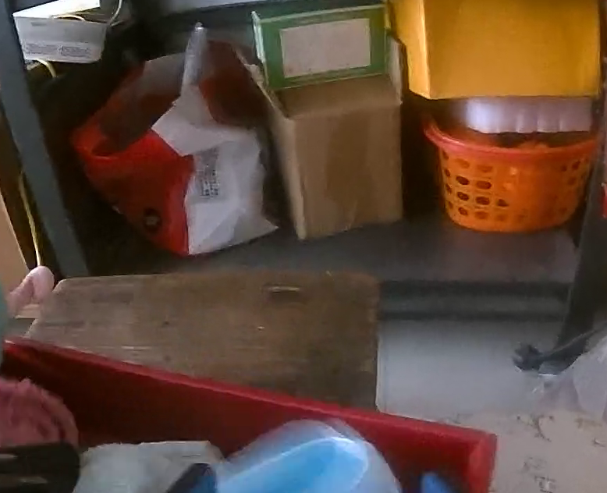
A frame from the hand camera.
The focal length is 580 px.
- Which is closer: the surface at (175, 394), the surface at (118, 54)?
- the surface at (175, 394)
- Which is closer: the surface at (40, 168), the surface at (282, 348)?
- the surface at (282, 348)
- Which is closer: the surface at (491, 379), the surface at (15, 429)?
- the surface at (15, 429)
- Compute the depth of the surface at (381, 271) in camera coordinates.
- 61.3 cm
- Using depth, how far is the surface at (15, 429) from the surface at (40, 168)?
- 41.0 cm
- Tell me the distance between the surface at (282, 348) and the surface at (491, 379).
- 35.2 cm
